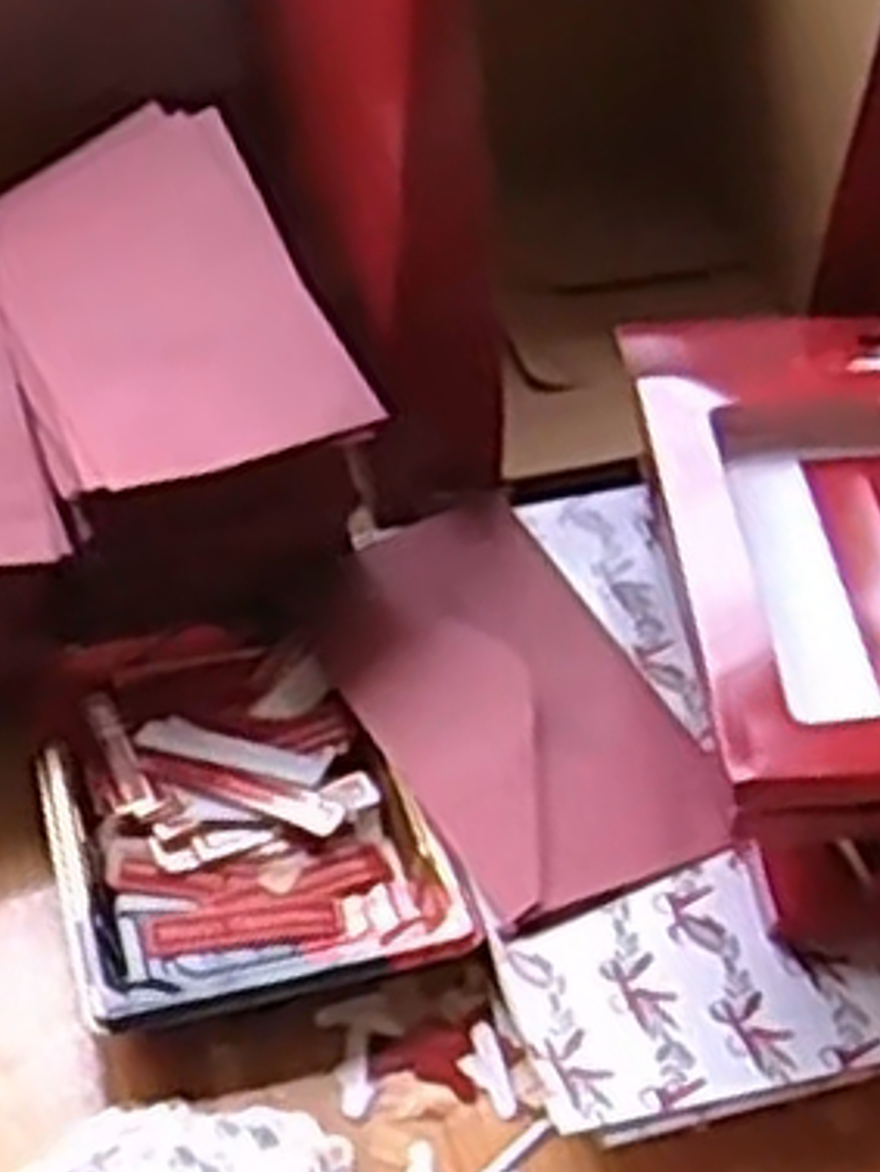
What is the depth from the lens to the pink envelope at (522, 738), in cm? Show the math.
Opposite edges: (393, 530), (631, 887)
Real size across the view: about 13.8 cm
Size in the image = sqrt((631 - 393)^2 + (887 - 530)^2) = 429 px
Focal length: about 1930 px
Distance from the camera = focal length * real size / size in the image = 1930 * 13.8 / 429 = 62.1 cm
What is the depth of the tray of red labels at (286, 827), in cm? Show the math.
Opposite edges: (75, 978), (468, 891)
Real size across the view: about 12.5 cm
Size in the image = sqrt((468 - 75)^2 + (978 - 891)^2) = 403 px
Distance from the camera = focal length * real size / size in the image = 1930 * 12.5 / 403 = 59.9 cm
